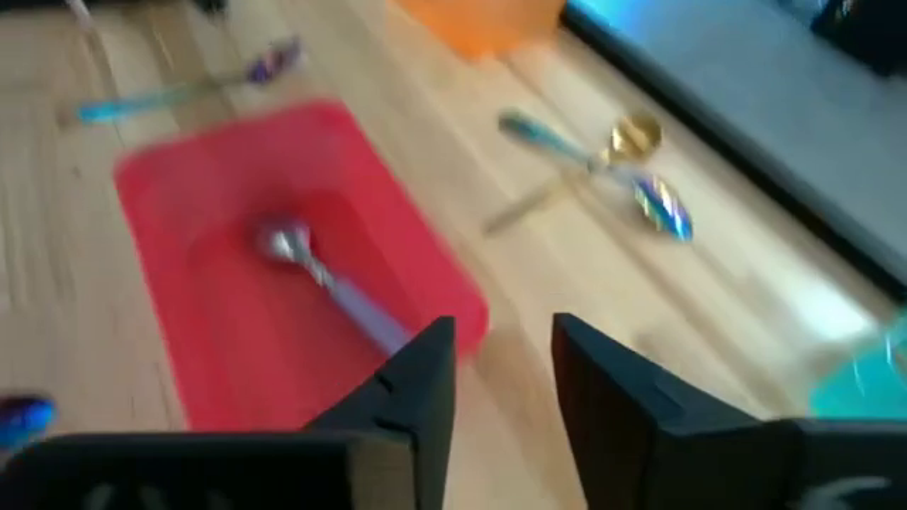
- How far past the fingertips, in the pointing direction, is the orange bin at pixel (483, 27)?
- ~13.6 in
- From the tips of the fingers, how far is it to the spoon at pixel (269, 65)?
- ~14.6 in
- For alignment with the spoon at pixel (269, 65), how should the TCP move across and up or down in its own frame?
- 6.8 in left and 2.8 in up
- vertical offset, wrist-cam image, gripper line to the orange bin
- 4.0 in up
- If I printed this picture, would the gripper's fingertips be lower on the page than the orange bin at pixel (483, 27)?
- yes
